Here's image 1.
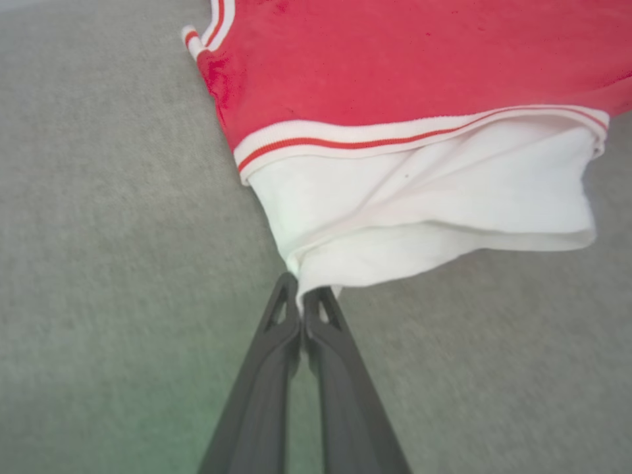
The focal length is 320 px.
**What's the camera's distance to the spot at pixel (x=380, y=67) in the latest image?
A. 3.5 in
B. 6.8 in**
B. 6.8 in

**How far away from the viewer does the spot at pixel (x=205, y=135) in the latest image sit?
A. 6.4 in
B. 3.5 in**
A. 6.4 in

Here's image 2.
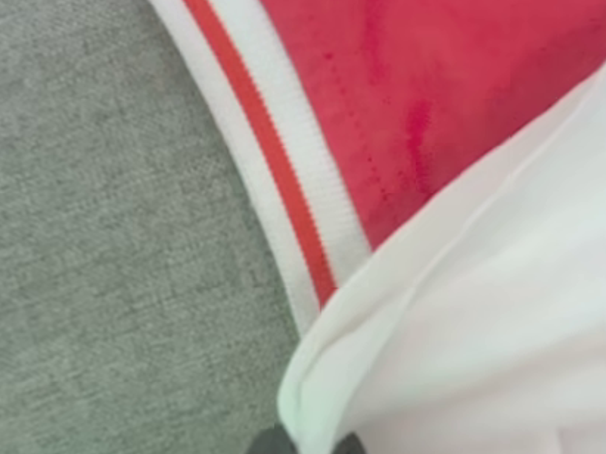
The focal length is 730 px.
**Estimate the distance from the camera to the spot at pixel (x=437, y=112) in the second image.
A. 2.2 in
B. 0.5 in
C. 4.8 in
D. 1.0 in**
C. 4.8 in

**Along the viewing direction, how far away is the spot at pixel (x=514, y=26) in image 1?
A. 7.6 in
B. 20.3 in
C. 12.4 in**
A. 7.6 in

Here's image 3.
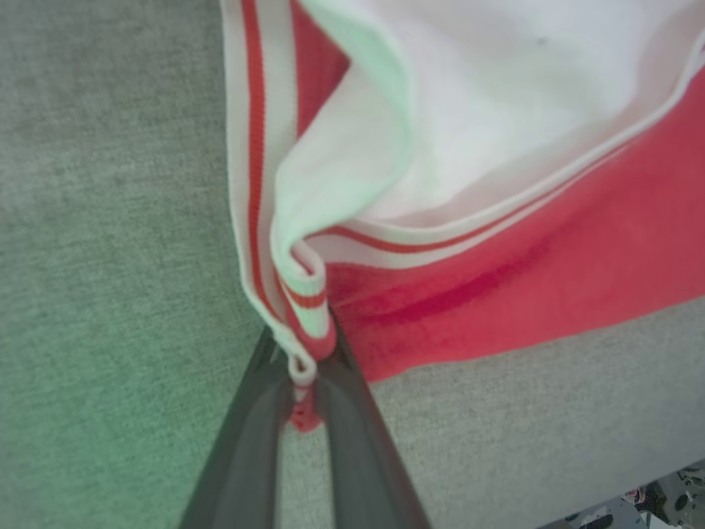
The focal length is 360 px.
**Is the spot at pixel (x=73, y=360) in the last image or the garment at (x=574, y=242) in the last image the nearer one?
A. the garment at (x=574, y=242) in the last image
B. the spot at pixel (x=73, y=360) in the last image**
B. the spot at pixel (x=73, y=360) in the last image

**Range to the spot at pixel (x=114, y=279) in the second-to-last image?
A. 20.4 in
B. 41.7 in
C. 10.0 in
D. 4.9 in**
D. 4.9 in

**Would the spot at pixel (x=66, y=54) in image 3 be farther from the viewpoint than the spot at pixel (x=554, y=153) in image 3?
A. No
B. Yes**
A. No

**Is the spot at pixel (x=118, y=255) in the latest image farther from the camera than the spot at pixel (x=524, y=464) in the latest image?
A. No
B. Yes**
A. No

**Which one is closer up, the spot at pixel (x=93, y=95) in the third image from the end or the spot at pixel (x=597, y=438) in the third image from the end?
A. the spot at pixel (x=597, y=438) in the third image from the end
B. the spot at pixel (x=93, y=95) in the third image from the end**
A. the spot at pixel (x=597, y=438) in the third image from the end

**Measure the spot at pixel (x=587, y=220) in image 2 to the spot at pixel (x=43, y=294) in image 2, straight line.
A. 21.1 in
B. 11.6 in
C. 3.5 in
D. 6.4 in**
C. 3.5 in

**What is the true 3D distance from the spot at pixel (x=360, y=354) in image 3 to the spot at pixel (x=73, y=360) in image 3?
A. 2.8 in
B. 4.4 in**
A. 2.8 in

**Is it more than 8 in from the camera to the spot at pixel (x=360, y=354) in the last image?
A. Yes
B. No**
B. No

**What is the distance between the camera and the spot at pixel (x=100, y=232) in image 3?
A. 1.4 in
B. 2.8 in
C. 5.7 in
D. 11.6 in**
B. 2.8 in

